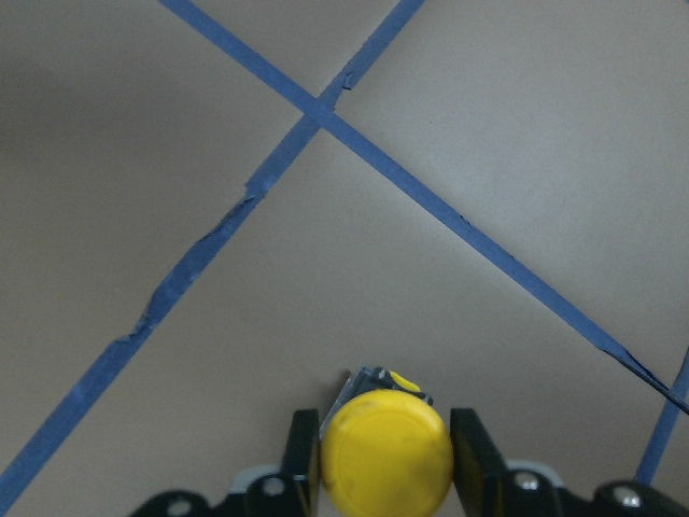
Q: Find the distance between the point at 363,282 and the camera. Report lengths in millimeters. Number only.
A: 230
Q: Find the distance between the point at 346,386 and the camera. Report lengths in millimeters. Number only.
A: 219
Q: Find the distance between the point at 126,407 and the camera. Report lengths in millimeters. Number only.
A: 196
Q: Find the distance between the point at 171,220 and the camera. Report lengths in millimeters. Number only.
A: 212
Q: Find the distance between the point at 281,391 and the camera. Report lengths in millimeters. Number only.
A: 212
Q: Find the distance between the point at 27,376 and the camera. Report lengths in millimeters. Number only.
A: 188
